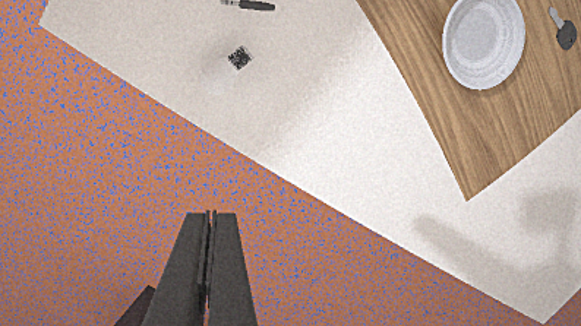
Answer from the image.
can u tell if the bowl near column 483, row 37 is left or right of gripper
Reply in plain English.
That's right.

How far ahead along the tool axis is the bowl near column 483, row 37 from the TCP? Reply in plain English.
That'd be 6.6 inches.

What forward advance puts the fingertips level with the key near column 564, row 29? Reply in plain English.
Estimated 6.7 inches.

